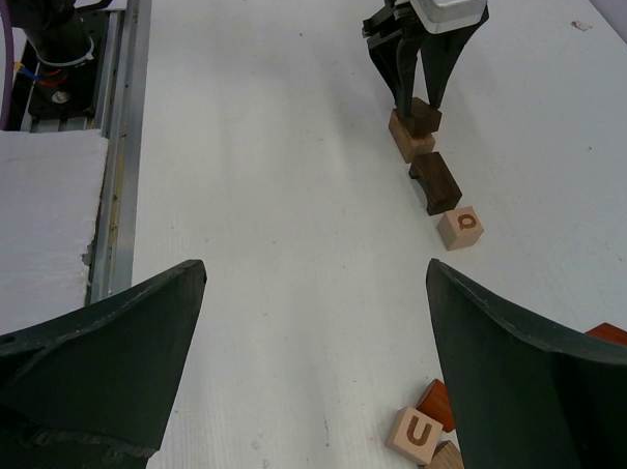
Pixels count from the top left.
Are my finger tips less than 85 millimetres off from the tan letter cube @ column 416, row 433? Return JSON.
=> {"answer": false}
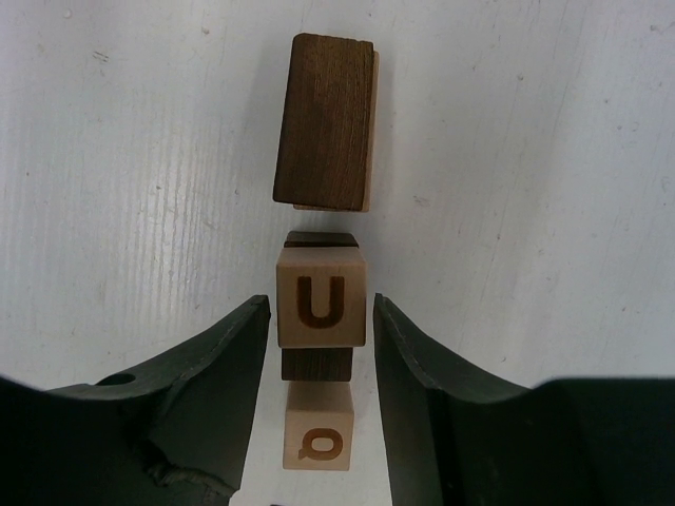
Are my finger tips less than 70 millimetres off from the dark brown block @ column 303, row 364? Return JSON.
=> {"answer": true}
